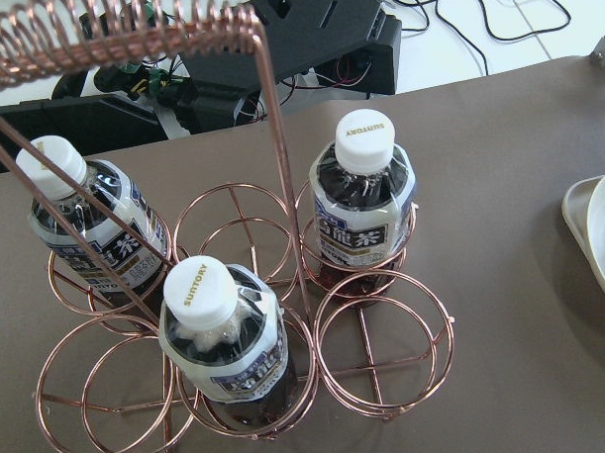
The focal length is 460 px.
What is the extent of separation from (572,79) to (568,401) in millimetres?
350

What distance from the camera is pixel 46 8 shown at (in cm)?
13.4

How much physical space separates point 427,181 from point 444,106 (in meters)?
0.101

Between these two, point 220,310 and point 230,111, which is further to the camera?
point 230,111

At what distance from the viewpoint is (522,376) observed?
1.234 feet

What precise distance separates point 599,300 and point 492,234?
104 mm

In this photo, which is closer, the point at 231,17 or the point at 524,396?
the point at 231,17

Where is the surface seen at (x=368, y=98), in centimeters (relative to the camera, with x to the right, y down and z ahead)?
(9.4, -18.2, 65.6)

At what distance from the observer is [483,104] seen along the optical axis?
50.6cm

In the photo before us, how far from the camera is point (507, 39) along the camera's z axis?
0.694m

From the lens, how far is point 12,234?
470 mm

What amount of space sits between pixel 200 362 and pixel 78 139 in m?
0.405

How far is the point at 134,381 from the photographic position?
0.396 m

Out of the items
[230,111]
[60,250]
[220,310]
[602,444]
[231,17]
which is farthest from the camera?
[230,111]

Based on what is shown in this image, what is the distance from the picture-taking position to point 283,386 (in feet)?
1.004

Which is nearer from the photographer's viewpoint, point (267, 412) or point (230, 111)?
point (267, 412)

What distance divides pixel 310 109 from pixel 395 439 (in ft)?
1.113

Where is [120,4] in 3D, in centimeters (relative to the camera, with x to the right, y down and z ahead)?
(-5.1, -6.2, 12.8)

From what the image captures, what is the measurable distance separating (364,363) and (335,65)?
38.1 cm

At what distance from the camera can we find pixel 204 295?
19.8cm

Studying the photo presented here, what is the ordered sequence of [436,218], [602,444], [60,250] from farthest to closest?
1. [436,218]
2. [602,444]
3. [60,250]

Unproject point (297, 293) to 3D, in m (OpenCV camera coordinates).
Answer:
(-0.005, 0.061, 0.421)

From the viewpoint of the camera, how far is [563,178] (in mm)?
456
